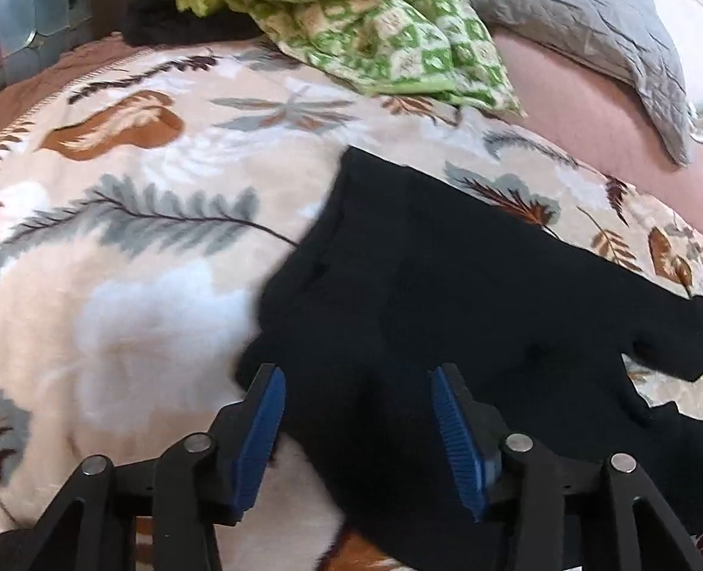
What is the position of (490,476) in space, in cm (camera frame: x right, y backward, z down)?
(3.0, -6.9, 4.2)

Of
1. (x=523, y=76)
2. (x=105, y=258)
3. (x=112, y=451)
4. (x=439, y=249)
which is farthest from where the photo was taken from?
(x=523, y=76)

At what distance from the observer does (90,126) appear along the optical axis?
26.1 cm

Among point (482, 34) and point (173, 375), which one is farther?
point (482, 34)

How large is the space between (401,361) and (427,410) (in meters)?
0.03

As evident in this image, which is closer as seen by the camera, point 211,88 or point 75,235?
point 75,235

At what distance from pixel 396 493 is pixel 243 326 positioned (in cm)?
11.4

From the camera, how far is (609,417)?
0.19m

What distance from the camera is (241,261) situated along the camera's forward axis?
210mm

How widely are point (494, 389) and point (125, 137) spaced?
33.9cm

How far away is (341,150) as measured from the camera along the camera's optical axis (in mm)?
284

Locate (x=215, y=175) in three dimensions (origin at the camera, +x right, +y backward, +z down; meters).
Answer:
(-0.101, -0.251, -0.080)

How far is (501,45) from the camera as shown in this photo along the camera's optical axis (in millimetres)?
484

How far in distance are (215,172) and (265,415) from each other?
21.5 cm

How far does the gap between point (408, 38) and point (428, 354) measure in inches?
15.31

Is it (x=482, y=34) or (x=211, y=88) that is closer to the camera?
(x=211, y=88)

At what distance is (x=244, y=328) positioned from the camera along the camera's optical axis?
0.19 metres

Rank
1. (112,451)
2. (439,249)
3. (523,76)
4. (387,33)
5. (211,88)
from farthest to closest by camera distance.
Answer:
1. (523,76)
2. (387,33)
3. (211,88)
4. (439,249)
5. (112,451)

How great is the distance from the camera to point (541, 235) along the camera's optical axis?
294 mm

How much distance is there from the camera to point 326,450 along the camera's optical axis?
158 mm

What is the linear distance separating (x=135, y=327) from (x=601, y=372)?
0.29 metres

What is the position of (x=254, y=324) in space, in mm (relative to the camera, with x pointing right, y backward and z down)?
(-52, -191, 21)

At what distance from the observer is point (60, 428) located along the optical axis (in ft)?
0.43
